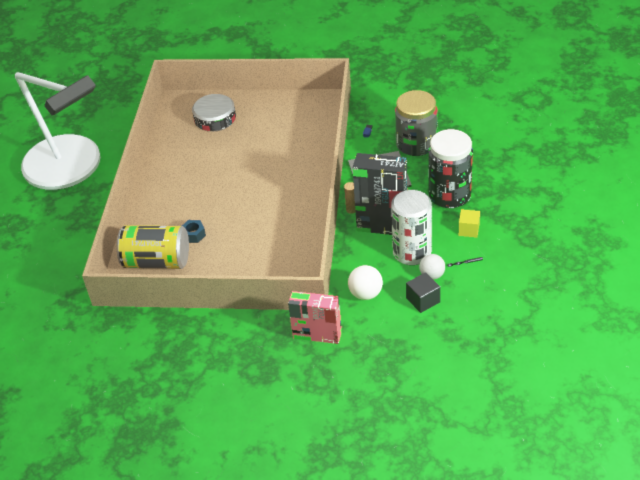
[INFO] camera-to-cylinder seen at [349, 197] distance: 1.9 m
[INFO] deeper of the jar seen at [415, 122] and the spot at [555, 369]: The jar seen at [415, 122]
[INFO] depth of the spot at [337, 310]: 1.6 m
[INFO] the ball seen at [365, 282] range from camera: 1.7 m
